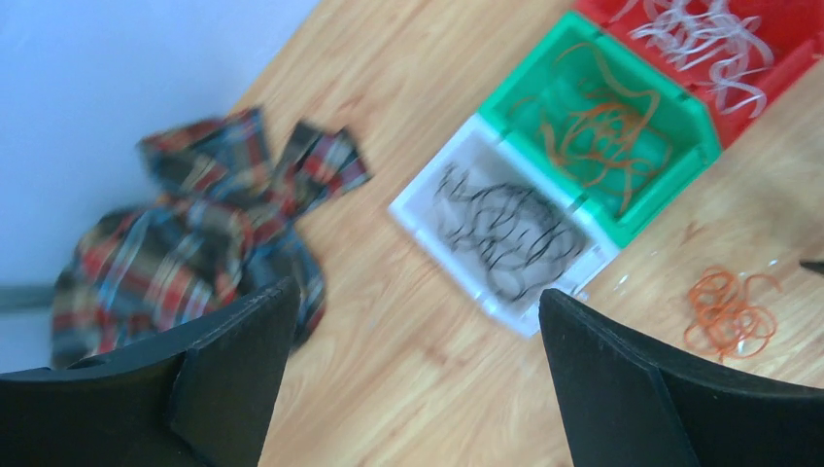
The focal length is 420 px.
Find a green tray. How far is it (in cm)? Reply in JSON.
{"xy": [539, 96], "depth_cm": 44.2}
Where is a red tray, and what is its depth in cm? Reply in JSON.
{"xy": [791, 29], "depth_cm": 35.3}
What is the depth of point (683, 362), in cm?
8.2
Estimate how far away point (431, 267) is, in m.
0.469
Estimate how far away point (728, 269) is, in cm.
38.5
